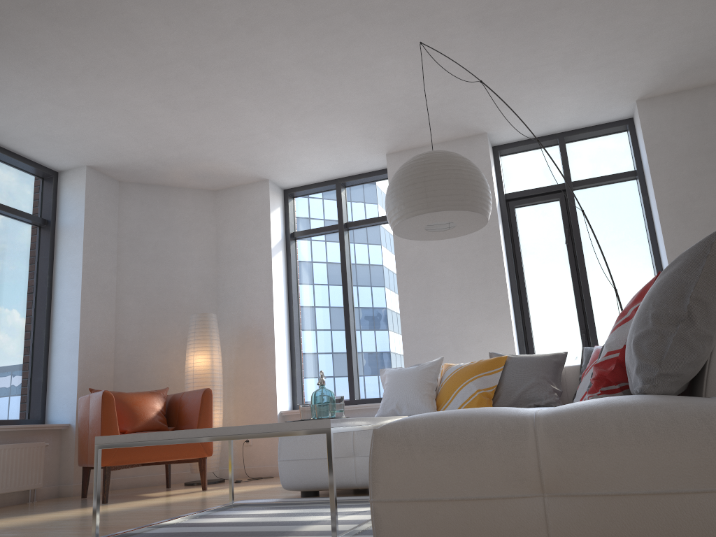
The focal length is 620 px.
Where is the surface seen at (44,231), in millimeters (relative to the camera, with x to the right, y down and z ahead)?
(-2966, -354, 5865)

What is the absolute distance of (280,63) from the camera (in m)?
4.52

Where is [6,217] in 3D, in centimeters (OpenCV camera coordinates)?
(-314, -46, 555)

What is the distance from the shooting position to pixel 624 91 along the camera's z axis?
207 inches

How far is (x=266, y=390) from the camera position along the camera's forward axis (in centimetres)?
606

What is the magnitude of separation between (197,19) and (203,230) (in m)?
2.95

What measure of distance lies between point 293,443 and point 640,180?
392cm

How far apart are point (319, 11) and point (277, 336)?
3.27m

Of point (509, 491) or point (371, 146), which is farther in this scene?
point (371, 146)

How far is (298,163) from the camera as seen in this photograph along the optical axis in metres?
6.22

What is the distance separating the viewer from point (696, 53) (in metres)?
4.76

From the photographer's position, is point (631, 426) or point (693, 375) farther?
point (693, 375)

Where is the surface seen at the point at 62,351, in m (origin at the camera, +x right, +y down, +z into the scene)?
(-2.65, 0.74, 5.56)

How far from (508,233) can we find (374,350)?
5.76 ft

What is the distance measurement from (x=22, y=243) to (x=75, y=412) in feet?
5.33

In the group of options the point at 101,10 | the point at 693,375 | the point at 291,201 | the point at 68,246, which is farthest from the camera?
the point at 291,201

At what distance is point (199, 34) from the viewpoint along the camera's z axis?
4120 mm

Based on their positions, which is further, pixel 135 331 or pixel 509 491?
pixel 135 331

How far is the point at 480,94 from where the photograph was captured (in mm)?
5145

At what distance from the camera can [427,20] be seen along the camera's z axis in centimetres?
414

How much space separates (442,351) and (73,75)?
3.69 metres

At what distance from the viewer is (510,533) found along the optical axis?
1.39 metres

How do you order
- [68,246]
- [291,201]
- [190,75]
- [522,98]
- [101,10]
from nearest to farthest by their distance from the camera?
[101,10], [190,75], [522,98], [68,246], [291,201]
